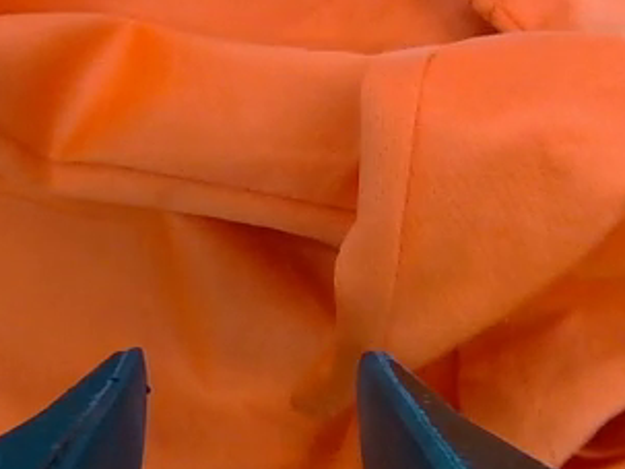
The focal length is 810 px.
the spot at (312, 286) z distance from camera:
227 millimetres
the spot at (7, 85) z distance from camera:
193 millimetres
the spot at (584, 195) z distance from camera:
144 millimetres
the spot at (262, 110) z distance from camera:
191 millimetres
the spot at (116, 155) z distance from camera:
196 millimetres
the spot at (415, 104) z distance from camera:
145 millimetres
